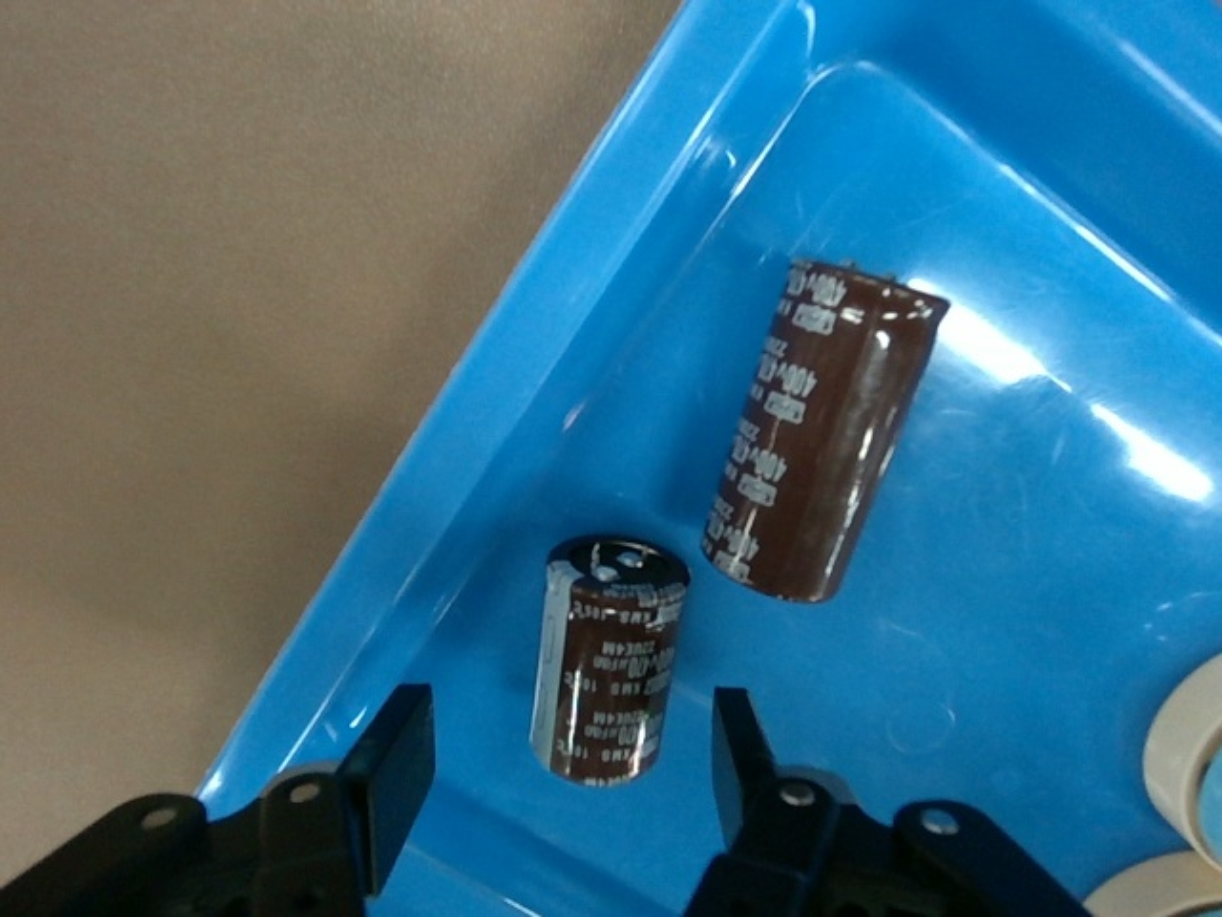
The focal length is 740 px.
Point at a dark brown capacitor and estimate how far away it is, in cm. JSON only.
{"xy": [850, 342], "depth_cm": 12.9}
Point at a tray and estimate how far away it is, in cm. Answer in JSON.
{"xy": [1007, 153], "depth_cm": 14.2}
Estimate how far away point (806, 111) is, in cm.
14.1
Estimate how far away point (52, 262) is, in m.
0.16
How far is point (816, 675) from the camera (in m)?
0.18
